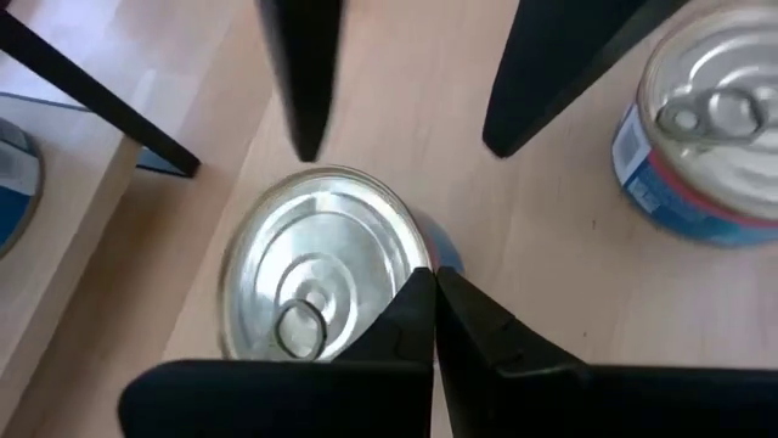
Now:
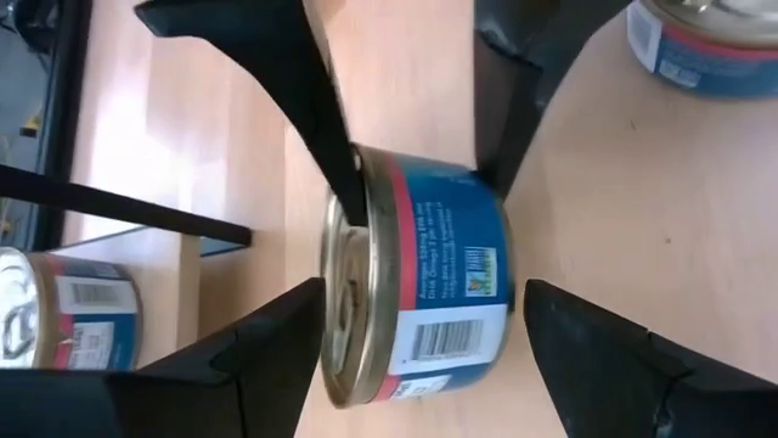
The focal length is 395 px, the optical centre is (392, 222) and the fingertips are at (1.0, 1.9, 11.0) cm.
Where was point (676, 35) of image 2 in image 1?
[655, 163]
